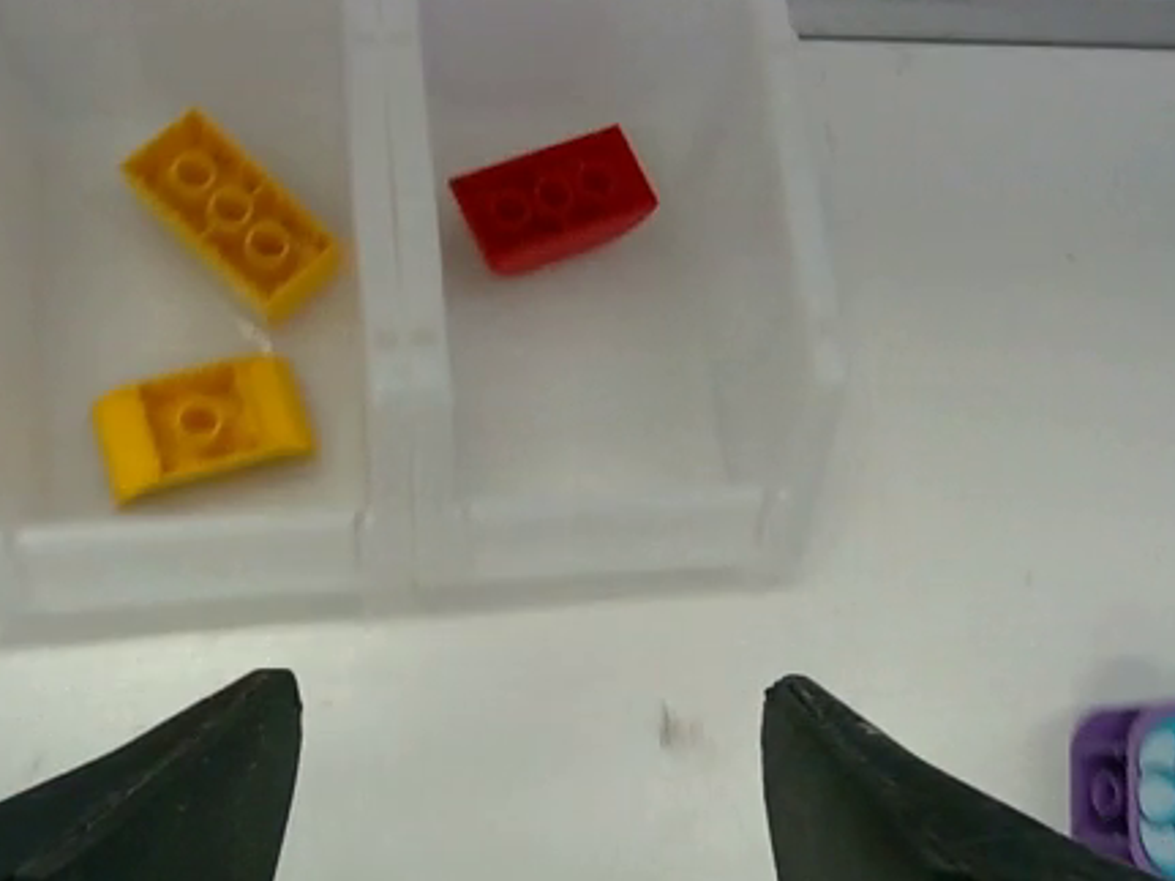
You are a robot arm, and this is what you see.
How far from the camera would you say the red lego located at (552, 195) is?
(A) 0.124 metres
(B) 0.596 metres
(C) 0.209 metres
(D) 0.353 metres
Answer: D
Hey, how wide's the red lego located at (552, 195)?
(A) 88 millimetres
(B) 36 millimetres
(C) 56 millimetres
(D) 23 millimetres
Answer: B
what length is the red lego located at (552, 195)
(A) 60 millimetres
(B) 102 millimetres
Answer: A
